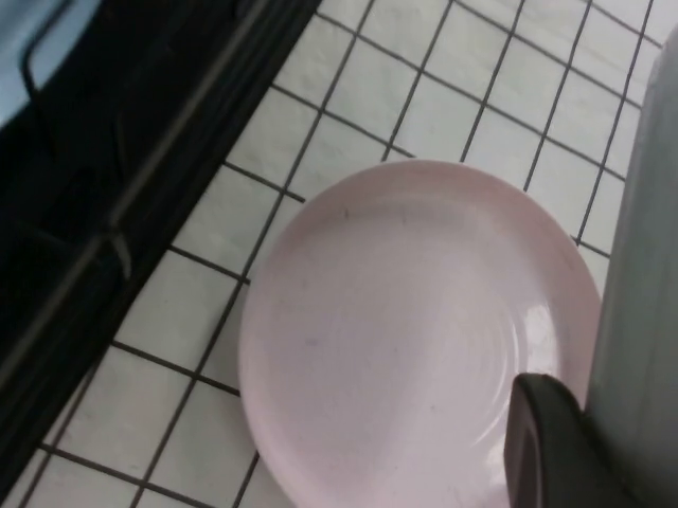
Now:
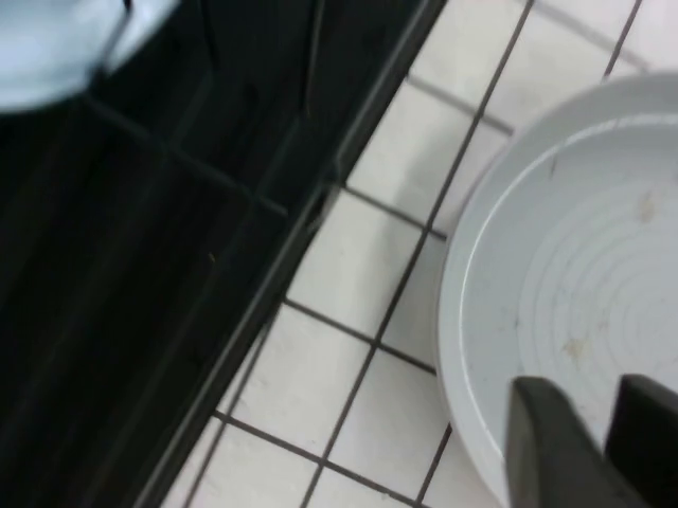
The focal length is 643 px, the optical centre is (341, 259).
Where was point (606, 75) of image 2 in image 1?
[383, 160]
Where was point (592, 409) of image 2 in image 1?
[376, 427]
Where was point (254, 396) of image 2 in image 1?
[79, 428]
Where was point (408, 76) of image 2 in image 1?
[225, 163]
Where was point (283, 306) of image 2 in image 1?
[110, 348]
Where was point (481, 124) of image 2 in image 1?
[286, 197]
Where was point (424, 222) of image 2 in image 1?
[239, 274]
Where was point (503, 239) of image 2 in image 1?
[302, 289]
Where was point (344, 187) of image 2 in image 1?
[170, 248]
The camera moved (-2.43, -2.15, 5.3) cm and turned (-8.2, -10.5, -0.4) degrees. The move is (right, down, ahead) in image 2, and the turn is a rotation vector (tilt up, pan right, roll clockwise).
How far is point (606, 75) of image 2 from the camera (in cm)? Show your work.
Match in image 1: (383, 160)
Lens distortion: small
Corrected for the turn = (383, 160) rotated by (8.2, 10.5, 0.4) degrees = (509, 59)
Shift in x = 509 − 606 = -97 px
Pixels from centre = 509 − 341 = 168 px
Depth = (focal length × move right − pixels from centre × move ahead) / shift = (643 × (-2.43) − 168 × 5.3) / (-97) = (-1562.49 − 890.4) / (-97) = -2452.89 / (-97) = 25.3 cm
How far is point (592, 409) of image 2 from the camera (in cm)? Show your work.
Match in image 1: (376, 427)
Lens distortion: small
Corrected for the turn = (376, 427) rotated by (8.2, 10.5, 0.4) degrees = (493, 335)
Shift in x = 493 − 592 = -99 px
Pixels from centre = 493 − 341 = 152 px
Depth = (focal length × move right − pixels from centre × move ahead) / shift = (643 × (-2.43) − 152 × 5.3) / (-99) = (-1562.49 − 805.6) / (-99) = -2368.09 / (-99) = 23.9 cm
